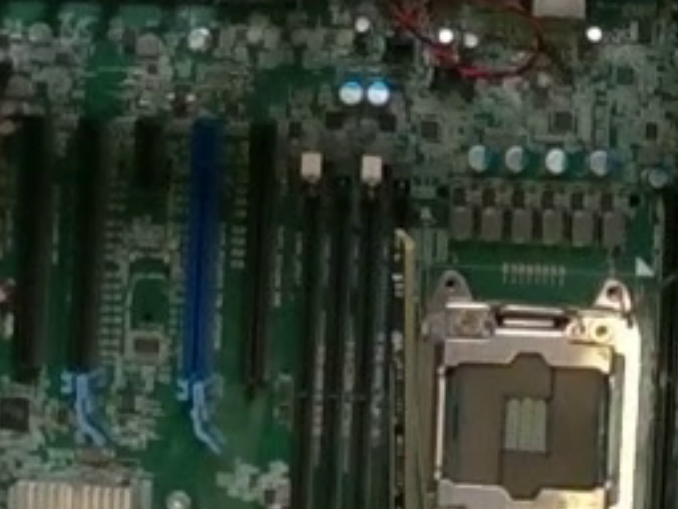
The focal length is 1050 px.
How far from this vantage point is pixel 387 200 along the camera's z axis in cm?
36.6

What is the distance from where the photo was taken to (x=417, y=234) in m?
0.369

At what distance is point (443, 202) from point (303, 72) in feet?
0.223

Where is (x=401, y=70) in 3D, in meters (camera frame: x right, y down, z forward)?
(0.022, -0.065, 0.367)

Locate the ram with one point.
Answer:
(406, 414)

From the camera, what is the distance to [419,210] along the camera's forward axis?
1.209ft

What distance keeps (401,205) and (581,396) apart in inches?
3.59

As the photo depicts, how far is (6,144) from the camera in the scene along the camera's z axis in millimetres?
375

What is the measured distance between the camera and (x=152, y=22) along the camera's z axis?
371 millimetres

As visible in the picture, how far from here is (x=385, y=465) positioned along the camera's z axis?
1.222ft

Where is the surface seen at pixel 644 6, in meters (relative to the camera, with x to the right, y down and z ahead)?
(0.107, -0.087, 0.360)

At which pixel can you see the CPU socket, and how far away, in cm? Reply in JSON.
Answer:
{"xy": [523, 425], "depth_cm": 36.9}

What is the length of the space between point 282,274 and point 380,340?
4.2cm

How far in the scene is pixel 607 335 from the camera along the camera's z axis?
365 mm

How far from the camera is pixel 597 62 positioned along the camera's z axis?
1.190 feet

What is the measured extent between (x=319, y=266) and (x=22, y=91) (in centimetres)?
12.5
